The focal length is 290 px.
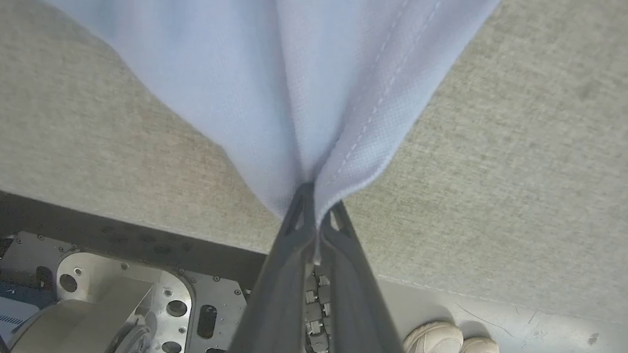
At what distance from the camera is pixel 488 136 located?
9.6 centimetres

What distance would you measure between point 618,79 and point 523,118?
3.1 centimetres

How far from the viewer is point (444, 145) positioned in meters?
0.10

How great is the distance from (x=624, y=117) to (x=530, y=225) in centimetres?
4.7

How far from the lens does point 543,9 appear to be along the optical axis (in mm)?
79

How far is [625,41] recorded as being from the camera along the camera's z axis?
0.273 feet

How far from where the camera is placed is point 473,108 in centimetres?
9.2

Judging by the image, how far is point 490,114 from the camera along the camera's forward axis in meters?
0.09

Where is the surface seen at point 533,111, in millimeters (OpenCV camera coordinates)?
(70, -21, 92)

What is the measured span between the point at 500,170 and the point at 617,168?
4.3cm

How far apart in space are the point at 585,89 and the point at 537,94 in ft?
0.05

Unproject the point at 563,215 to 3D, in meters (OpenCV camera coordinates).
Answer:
(0.094, 0.015, 0.110)

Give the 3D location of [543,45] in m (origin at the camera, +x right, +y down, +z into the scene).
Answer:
(0.068, -0.039, 0.084)

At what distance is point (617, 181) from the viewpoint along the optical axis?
0.337 ft

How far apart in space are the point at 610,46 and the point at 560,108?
0.072 feet

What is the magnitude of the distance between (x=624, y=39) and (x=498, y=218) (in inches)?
2.68

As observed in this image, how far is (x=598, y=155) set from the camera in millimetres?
98

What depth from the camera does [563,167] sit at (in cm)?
10.1
